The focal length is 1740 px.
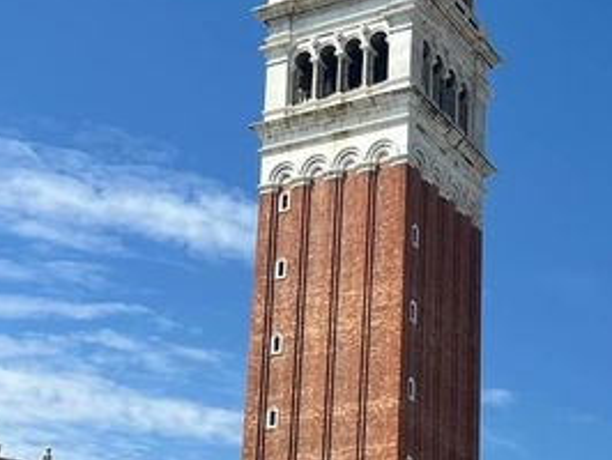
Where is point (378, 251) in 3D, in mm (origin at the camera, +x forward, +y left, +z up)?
(69163, -2883, -865)

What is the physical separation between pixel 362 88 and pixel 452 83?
233 inches

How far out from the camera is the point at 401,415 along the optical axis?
66700mm

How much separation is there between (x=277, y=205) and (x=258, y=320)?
4945 millimetres

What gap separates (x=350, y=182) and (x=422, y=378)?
8.46 metres

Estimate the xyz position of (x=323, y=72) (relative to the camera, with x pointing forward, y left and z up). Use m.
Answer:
(73.49, -0.73, 6.66)

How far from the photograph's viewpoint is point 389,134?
7021 centimetres

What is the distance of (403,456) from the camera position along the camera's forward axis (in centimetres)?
6631

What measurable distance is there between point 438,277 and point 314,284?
5260 mm

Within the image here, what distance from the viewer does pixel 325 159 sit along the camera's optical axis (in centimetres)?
7199

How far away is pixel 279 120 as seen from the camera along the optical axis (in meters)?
73.4

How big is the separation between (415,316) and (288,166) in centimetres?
880

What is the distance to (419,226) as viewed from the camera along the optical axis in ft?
231

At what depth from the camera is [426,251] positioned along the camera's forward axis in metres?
70.8

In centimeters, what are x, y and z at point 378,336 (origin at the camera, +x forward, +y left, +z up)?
(6797, -283, -416)

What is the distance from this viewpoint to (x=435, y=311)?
71280mm

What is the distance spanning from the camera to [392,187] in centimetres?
6935

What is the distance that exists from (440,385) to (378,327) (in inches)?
179
